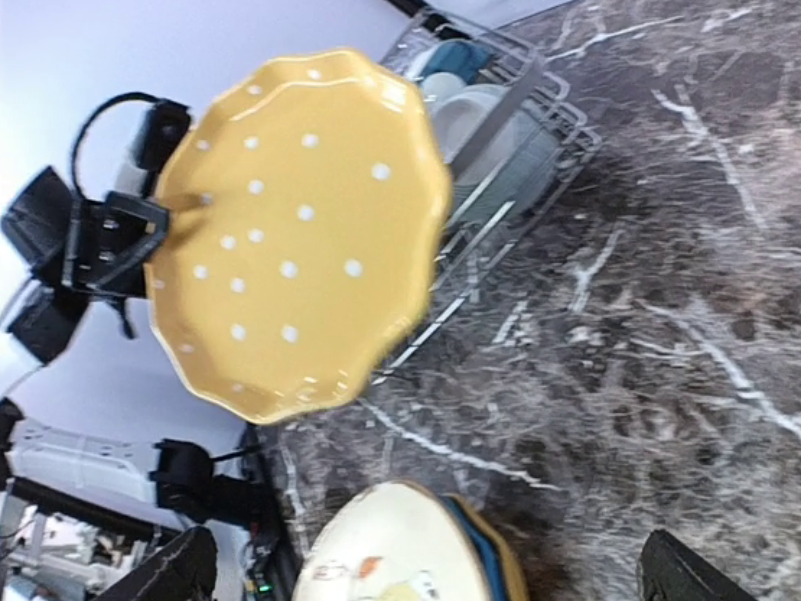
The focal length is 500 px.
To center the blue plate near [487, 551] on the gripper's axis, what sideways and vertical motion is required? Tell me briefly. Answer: Move 32 mm to the right and 133 mm down.
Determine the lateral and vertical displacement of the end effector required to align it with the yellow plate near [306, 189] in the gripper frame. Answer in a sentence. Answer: The gripper should go 63 mm to the left and 40 mm up.
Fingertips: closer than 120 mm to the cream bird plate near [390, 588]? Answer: No
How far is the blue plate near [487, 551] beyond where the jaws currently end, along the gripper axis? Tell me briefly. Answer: About 105 mm.
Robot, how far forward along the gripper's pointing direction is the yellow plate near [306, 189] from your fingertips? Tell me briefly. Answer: 184 mm in the pointing direction.
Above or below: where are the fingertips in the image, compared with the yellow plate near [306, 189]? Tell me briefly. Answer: In the image, the fingertips are below the yellow plate near [306, 189].
